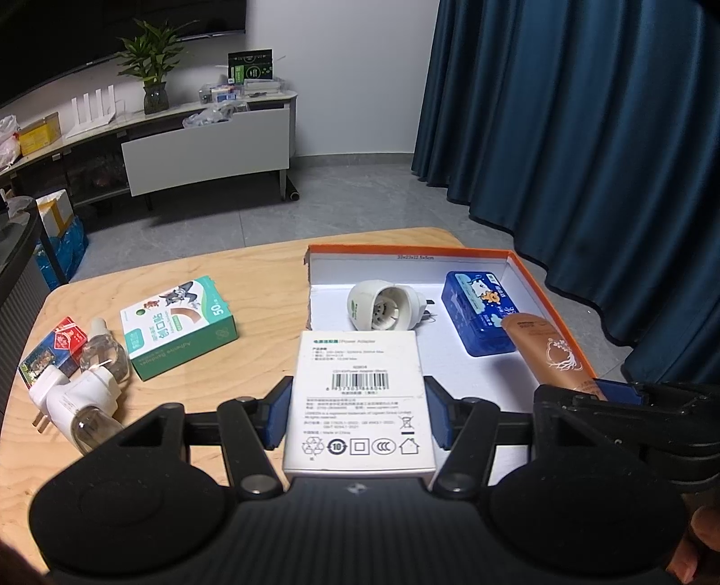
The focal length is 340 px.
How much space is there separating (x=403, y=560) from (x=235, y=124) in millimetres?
1213

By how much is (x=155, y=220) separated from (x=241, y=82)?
70.2 centimetres

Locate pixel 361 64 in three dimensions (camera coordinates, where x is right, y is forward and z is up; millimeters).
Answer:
(5, 1322, 1187)

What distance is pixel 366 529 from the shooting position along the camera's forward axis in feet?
0.157

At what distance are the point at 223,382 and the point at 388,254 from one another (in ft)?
0.667

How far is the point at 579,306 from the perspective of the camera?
1010mm

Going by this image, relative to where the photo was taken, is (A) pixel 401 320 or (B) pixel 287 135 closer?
(A) pixel 401 320

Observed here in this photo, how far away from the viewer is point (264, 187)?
4.692ft

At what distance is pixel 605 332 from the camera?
92.2 cm

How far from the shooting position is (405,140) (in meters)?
1.708

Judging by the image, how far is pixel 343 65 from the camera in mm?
1302

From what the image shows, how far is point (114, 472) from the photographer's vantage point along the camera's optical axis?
0.052m

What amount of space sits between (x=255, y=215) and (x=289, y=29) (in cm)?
90.5

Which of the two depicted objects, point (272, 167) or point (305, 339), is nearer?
point (305, 339)

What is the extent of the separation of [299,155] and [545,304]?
5.264ft

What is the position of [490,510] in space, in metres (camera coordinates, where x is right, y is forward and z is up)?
(0.024, 0.050, -0.037)

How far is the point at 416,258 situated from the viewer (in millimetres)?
350

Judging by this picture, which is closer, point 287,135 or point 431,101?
point 287,135

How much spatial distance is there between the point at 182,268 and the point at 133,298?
0.073 m

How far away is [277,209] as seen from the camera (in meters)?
1.298

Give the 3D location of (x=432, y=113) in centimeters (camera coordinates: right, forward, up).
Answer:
(35.6, 142.1, 95.6)

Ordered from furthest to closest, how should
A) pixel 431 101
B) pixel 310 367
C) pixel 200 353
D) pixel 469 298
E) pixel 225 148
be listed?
pixel 431 101 → pixel 225 148 → pixel 469 298 → pixel 200 353 → pixel 310 367

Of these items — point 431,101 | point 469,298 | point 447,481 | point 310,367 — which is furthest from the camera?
point 431,101
